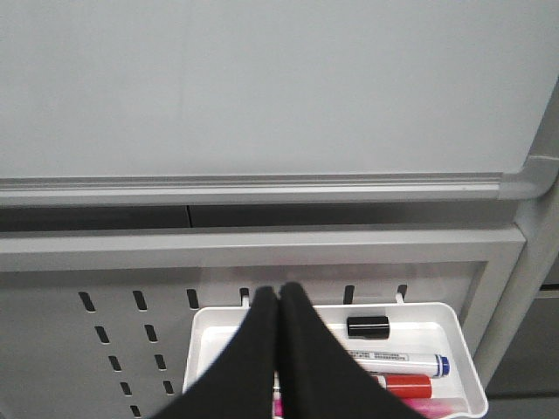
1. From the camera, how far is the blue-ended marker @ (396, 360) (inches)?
It's 11.9 inches away.
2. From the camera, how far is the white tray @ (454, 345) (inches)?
It's 12.1 inches away.
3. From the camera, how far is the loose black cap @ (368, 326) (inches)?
It's 12.8 inches away.
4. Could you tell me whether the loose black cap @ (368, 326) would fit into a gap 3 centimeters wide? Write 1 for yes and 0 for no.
1
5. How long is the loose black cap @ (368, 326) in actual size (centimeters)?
It comes to about 3.1 centimeters.
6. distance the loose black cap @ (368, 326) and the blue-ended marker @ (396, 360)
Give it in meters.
Looks like 0.032 meters.
